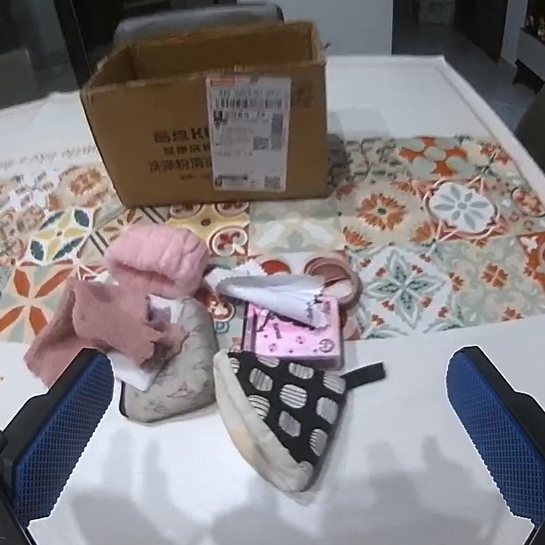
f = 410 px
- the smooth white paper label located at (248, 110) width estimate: 7.1 centimeters
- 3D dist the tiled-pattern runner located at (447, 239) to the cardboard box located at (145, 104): 31.2 centimeters
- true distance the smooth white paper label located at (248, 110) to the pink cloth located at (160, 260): 15.2 centimeters
